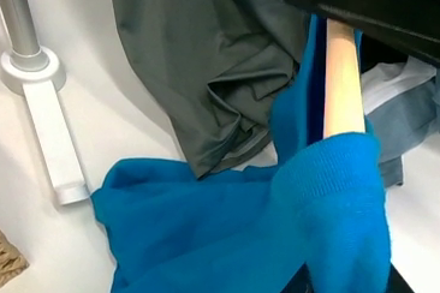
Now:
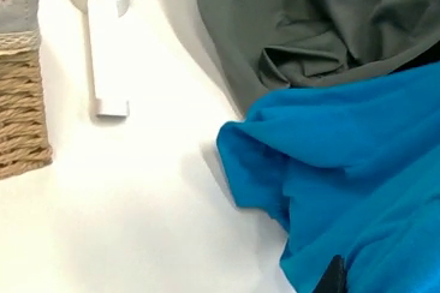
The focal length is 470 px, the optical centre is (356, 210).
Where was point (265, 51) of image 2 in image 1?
[208, 86]
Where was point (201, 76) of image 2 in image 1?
[154, 127]
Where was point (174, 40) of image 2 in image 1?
[120, 96]
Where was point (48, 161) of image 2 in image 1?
[25, 266]
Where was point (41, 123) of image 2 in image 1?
[1, 241]
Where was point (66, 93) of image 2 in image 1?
[27, 188]
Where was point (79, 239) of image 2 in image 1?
out of view
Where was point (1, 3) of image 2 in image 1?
out of view
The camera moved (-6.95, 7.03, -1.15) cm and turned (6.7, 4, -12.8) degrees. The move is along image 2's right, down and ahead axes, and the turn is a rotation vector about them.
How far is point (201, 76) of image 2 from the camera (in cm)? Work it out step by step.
Same point in image 1: (154, 127)
Lens distortion: small
Corrected for the turn = (154, 127) rotated by (-6.7, -4, 12.8) degrees = (136, 134)
Disparity in x = 136 − 201 = -65 px
Pixels from centre = 136 − 356 = -220 px
Depth = (focal length × move right − pixels from centre × move ahead) ÷ disparity = (470 × (-6.95) − (-220) × (-1.15)) ÷ (-65) = (-3266.5 − 253) ÷ (-65) = -3519.5 ÷ (-65) = 54.1 cm
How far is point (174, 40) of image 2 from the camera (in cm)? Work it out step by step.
Same point in image 1: (120, 96)
Lens distortion: small
Corrected for the turn = (120, 96) rotated by (-6.7, -4, 12.8) degrees = (111, 96)
Disparity in x = 111 − 174 = -63 px
Pixels from centre = 111 − 356 = -245 px
Depth = (focal length × move right − pixels from centre × move ahead) ÷ disparity = (470 × (-6.95) − (-245) × (-1.15)) ÷ (-63) = (-3266.5 − 281.75) ÷ (-63) = -3548.25 ÷ (-63) = 56.3 cm
